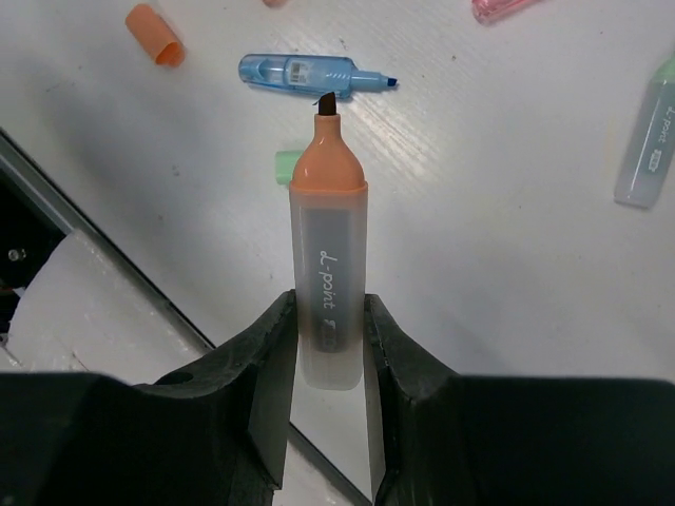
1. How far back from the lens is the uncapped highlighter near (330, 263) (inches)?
5 inches.
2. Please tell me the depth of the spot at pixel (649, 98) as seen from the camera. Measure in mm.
257 millimetres.
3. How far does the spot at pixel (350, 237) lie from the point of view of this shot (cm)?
13 centimetres.
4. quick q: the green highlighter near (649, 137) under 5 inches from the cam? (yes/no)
No.
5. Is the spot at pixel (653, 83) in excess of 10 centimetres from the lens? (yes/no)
Yes.
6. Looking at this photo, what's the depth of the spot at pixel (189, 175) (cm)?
32 centimetres.
